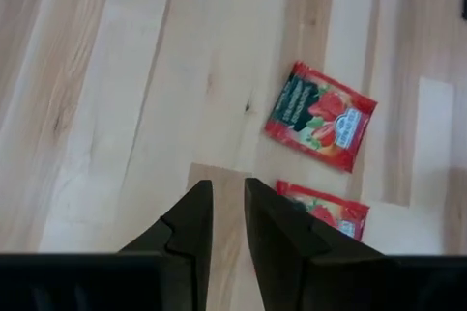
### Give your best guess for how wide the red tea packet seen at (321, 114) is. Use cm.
7.2 cm.

